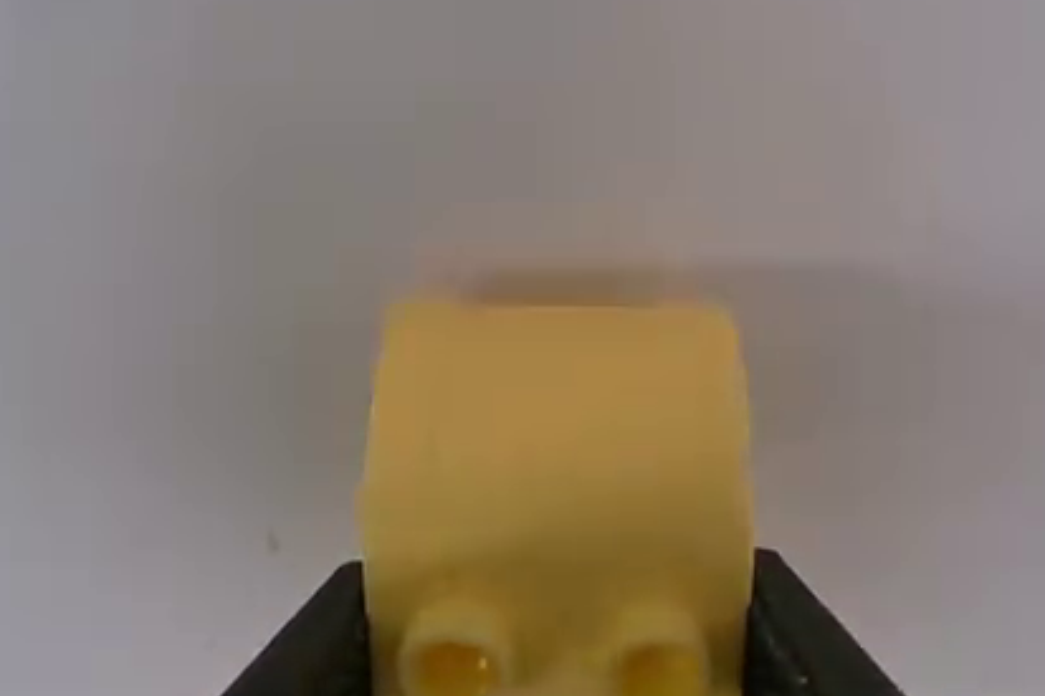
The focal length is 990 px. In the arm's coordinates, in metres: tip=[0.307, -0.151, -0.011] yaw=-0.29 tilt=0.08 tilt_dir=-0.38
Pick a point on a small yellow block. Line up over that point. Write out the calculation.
Small yellow block: pixel (557, 436)
Going straight down, the gripper lands at: (563, 611)
Gap right in the image: about -0.001 m
Gap up in the image: about 0.023 m
Image right, in the arm's axes = (cos(yaw), sin(yaw)) = (cos(-0.29), sin(-0.29)) = (0.958, -0.286)
Image up, in the arm's axes = (-sin(yaw), cos(yaw)) = (0.286, 0.958)
Move = gap right * image right + gap up * image up = -0.001 * (0.958, -0.286) + 0.023 * (0.286, 0.958) = (0.006, 0.022) m
New position = tip + move = (0.307, -0.151) + (0.006, 0.022) = (0.313, -0.129) m
Distance to move = sqrt(0.006^2 + 0.022^2) = 0.023 m
Lined up to begin with (within 0.02 m)? 0.023 >= 0.02, so no
